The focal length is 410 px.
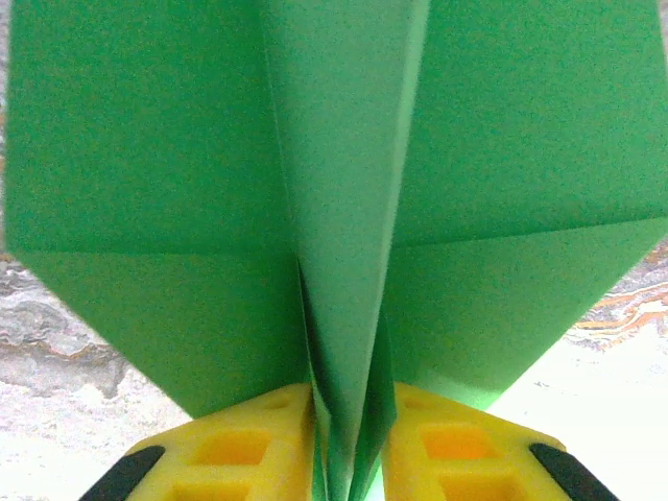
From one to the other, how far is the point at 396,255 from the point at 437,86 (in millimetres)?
37

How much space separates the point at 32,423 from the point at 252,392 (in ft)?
0.21

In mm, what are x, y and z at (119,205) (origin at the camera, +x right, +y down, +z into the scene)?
(-43, -9, 79)

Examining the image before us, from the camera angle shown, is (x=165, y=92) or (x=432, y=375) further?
(x=432, y=375)

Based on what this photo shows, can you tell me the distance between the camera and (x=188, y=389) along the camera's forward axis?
0.285 ft

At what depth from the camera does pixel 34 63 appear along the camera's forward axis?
7.3cm

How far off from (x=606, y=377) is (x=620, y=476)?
0.145ft

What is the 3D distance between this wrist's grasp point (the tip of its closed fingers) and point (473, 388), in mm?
34

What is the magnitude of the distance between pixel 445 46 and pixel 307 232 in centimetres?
4.9

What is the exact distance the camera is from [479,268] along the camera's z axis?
0.10 metres

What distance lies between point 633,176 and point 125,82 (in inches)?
4.48

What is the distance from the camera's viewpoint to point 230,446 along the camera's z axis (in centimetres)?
7.1

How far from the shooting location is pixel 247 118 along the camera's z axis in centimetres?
8.0

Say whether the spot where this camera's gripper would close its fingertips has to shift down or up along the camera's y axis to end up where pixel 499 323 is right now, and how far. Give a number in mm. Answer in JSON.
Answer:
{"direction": "up", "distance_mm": 18}

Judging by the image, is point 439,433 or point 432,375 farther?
point 432,375

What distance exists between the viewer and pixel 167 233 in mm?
81

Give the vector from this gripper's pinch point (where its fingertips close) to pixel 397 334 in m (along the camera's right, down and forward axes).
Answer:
(0.012, -0.016, 0.002)

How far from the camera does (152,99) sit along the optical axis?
77 millimetres

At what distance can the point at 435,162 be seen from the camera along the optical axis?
9.1 cm

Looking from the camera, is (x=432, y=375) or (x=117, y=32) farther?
(x=432, y=375)

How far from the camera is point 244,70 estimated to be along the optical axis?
7.9 centimetres

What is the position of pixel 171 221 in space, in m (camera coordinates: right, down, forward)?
(-0.033, -0.006, 0.081)

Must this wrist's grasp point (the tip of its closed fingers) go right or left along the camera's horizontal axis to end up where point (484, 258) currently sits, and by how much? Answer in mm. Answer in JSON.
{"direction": "right", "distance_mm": 32}

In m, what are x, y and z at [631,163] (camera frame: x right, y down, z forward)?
(0.070, -0.021, 0.097)

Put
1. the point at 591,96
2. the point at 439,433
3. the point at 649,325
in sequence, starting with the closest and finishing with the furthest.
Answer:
the point at 439,433
the point at 591,96
the point at 649,325

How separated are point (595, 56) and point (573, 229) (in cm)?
3.9

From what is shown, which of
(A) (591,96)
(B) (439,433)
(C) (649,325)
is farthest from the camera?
(C) (649,325)
